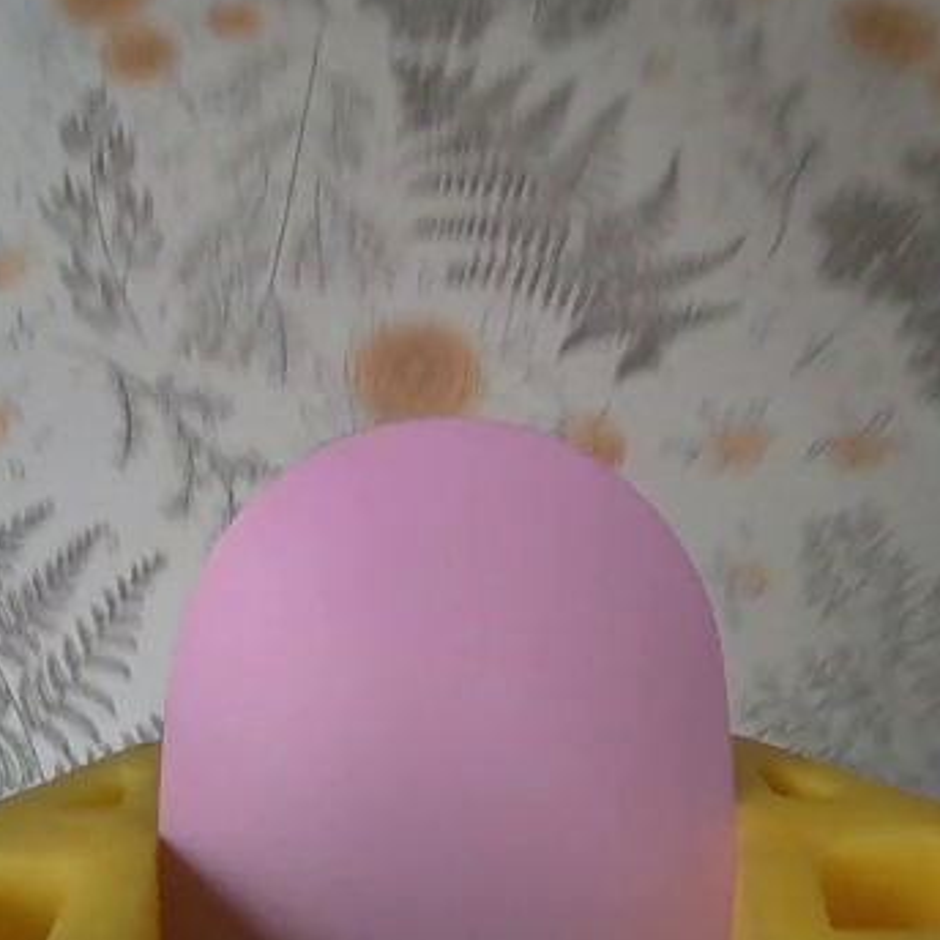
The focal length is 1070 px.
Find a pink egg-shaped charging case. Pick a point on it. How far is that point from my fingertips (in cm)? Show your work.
Where the fingertips would meet: pixel (439, 799), depth ≈ 9.3 cm
Pink egg-shaped charging case: pixel (446, 802), depth ≈ 7.1 cm
Ahead = object depth - fingertip depth = 7.1 - 9.3 = -2.2 cm
Right of the fingertips ≈ 0.0 cm
Down from the fingertips ≈ -0.8 cm
Distance = √(ahead² + right² + down²) = √((-2.2)² + 0.0² + (-0.8)²) = 2.3 cm
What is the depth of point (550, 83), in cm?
39.3
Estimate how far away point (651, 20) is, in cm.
41.1
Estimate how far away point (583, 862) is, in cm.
7.0
